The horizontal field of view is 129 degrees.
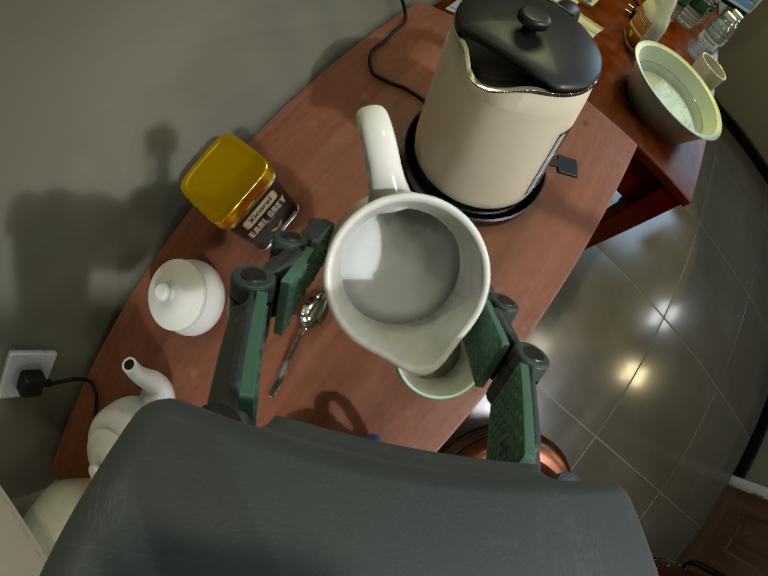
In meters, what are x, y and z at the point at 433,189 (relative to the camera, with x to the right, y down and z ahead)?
(0.056, -0.112, 0.372)

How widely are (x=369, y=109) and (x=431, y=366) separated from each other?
107 mm

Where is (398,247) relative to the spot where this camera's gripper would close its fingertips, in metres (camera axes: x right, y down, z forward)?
(0.002, -0.016, 0.009)

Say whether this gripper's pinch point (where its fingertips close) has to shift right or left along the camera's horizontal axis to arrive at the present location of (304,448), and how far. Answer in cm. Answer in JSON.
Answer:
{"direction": "left", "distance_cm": 1.6}

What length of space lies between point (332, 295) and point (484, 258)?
5.7cm

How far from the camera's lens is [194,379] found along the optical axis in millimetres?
373

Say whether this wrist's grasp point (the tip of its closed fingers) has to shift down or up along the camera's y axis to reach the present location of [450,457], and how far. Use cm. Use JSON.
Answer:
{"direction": "down", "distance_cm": 3.6}

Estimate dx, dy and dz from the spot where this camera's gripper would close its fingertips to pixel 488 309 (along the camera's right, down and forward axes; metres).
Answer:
(0.040, 0.015, -0.029)

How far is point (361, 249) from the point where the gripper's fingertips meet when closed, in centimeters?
2.4

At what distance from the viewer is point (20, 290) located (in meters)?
0.215

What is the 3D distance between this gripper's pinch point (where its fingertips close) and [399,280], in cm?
0.8

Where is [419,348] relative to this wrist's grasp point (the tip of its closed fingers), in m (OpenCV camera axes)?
(0.009, 0.031, -0.031)

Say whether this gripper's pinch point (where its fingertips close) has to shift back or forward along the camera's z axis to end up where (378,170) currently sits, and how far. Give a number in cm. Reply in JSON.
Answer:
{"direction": "back", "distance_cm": 4.8}

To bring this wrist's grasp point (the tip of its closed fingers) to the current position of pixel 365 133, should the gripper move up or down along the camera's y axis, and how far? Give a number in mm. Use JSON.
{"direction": "up", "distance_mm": 54}

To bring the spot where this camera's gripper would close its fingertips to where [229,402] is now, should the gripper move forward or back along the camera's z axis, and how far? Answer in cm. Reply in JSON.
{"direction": "back", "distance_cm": 10.1}

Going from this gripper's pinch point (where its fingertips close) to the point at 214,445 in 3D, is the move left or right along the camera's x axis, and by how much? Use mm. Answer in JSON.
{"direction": "left", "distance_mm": 28}

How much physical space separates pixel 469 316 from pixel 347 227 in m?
0.057

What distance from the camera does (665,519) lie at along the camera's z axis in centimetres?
100.6

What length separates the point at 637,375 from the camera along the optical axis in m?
1.117

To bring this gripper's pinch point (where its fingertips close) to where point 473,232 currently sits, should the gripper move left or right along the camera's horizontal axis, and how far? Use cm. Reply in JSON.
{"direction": "right", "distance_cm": 2.7}
